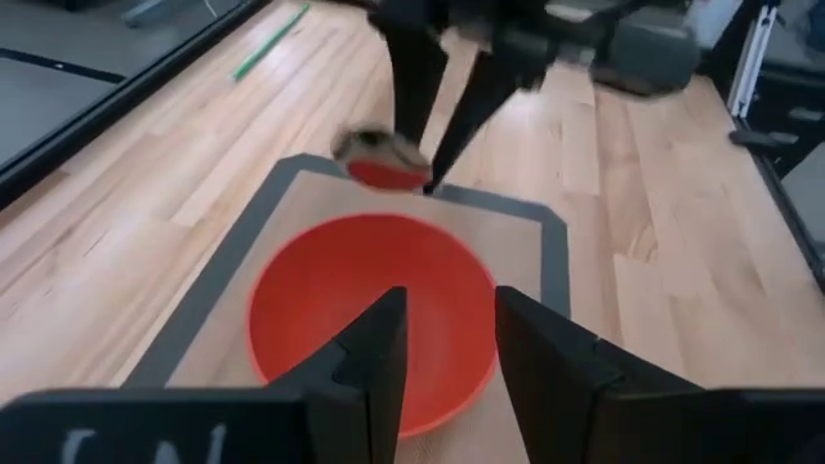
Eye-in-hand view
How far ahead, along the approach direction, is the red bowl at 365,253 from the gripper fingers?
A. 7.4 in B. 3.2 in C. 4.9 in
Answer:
A
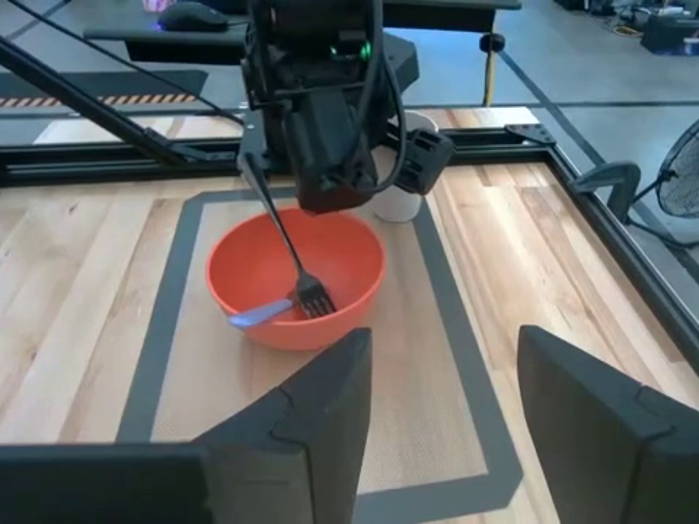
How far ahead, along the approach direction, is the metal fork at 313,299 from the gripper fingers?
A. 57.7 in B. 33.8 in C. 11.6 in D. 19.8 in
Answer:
C
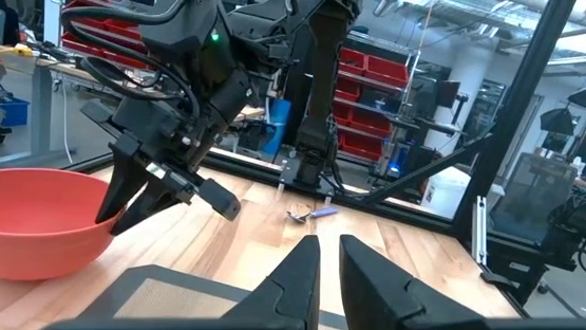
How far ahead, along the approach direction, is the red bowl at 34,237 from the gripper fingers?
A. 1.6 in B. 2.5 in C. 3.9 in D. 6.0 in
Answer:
D
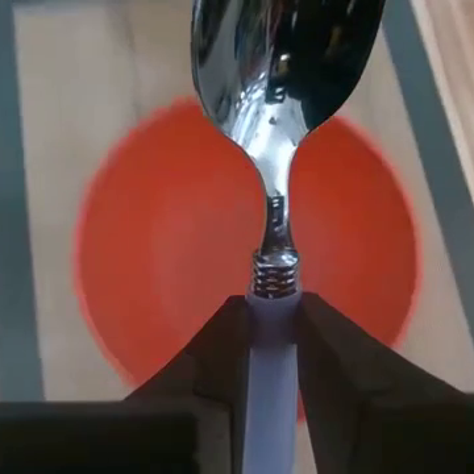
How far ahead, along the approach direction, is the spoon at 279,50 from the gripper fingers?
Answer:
0.5 in
